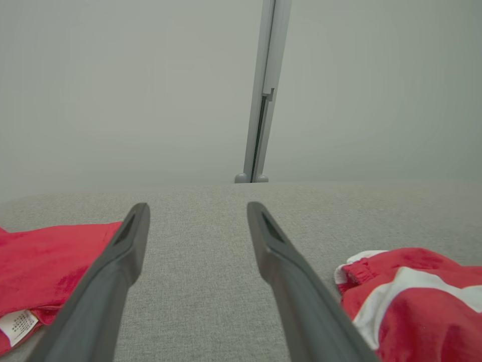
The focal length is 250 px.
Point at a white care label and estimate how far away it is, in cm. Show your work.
Location: (17, 322)
Endpoints: (5, 333), (30, 312)
Size in pixels = √((30 − 5)² + (333 − 312)²) = 33 px
Actual size ≈ 2.5 cm
Depth = focal length × actual size ÷ size in pixels = 250 × 2.5 ÷ 33 = 18.9 cm
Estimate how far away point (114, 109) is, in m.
0.668
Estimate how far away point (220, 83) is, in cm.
66.7
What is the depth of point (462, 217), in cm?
37.4
